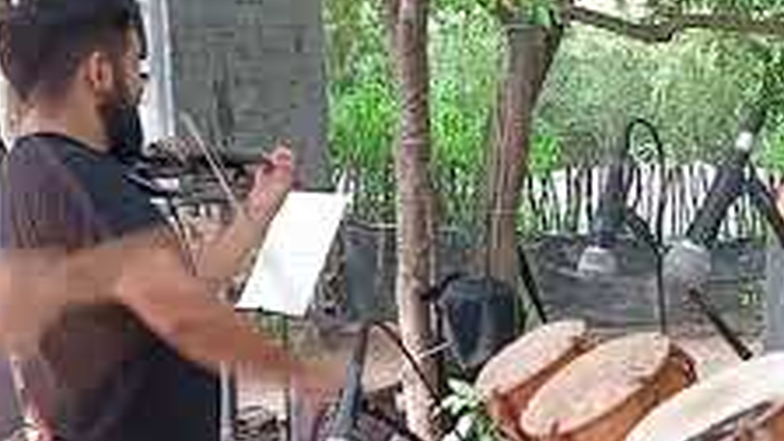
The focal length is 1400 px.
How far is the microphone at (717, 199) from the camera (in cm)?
223.3
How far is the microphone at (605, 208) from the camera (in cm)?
241.2
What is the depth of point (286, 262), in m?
2.74
